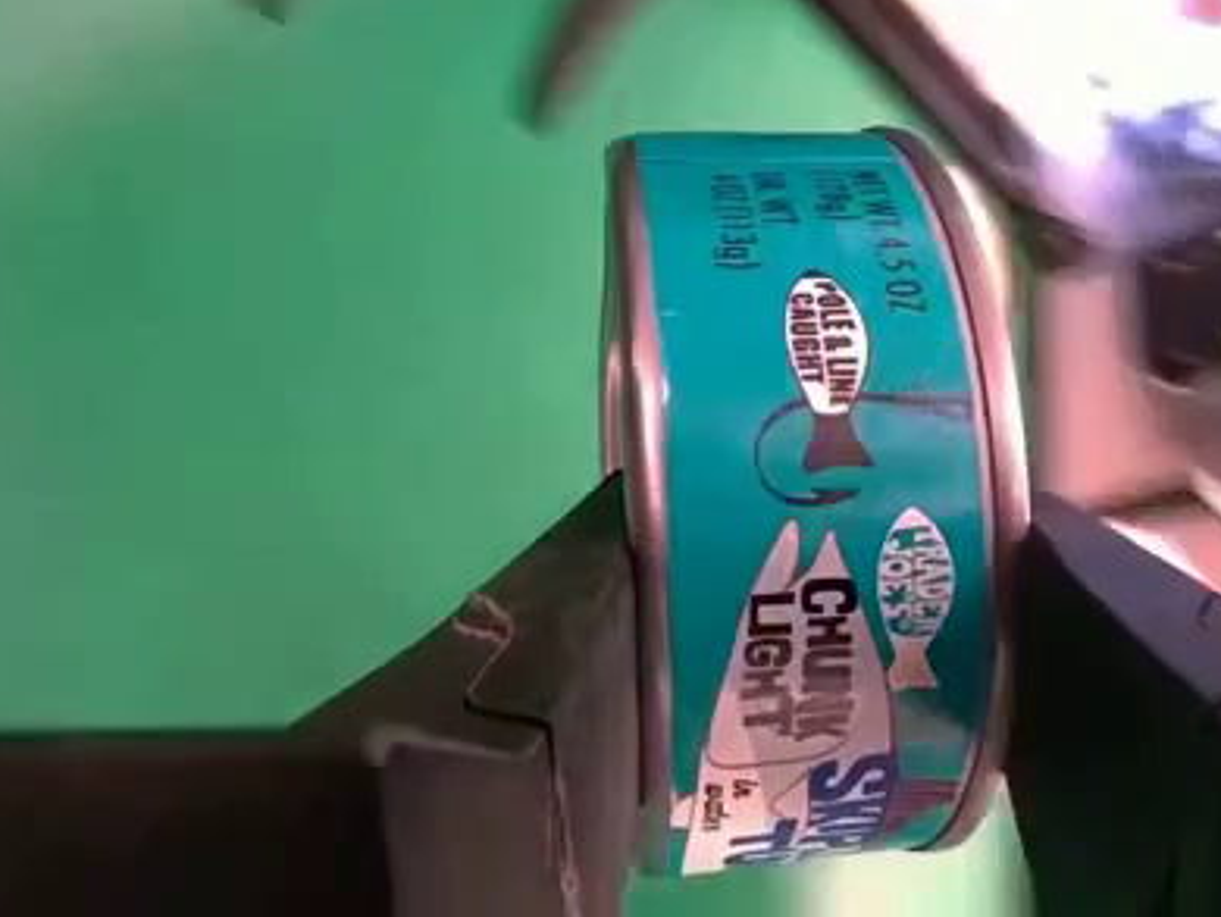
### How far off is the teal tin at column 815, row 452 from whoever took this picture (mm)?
approx. 87 millimetres

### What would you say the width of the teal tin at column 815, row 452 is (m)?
approx. 0.035 metres

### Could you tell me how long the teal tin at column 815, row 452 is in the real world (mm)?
approx. 70 millimetres

